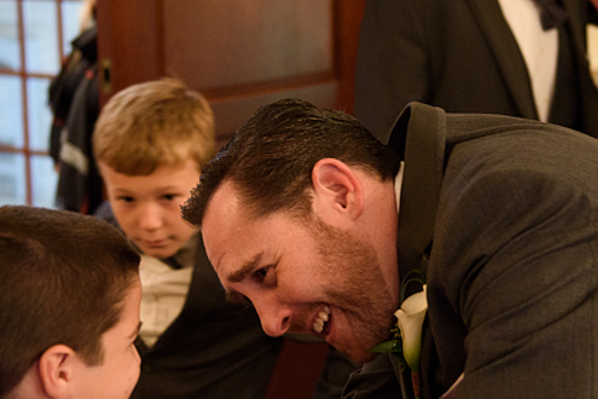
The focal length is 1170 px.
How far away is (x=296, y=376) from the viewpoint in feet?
11.4

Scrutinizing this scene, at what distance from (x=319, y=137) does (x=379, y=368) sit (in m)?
0.43

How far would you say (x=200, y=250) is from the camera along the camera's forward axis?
82.8 inches

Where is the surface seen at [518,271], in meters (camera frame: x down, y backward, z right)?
(0.07, -1.15, 0.22)

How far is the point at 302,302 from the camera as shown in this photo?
1.37 meters

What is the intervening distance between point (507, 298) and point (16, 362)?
518 mm

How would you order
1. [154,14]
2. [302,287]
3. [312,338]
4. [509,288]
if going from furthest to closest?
[154,14], [312,338], [302,287], [509,288]

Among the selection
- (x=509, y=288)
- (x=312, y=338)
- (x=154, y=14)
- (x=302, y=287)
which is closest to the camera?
(x=509, y=288)

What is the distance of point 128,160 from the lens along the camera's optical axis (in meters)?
2.13

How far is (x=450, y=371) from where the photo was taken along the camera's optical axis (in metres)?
1.34

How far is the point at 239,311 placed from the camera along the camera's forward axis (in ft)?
6.81

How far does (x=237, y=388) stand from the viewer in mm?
2100

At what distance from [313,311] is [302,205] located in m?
0.13

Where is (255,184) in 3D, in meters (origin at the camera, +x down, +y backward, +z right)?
(-0.02, -1.35, -0.05)

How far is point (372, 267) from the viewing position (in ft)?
4.55

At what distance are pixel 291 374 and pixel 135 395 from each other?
4.82 feet

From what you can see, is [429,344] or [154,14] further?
[154,14]

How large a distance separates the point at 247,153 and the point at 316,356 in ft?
7.30

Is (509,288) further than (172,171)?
No

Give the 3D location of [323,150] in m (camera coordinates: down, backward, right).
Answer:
(-0.06, -1.37, 0.03)

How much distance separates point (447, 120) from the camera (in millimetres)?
1418

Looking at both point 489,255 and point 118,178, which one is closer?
point 489,255

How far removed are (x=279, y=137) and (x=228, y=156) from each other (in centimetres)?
7
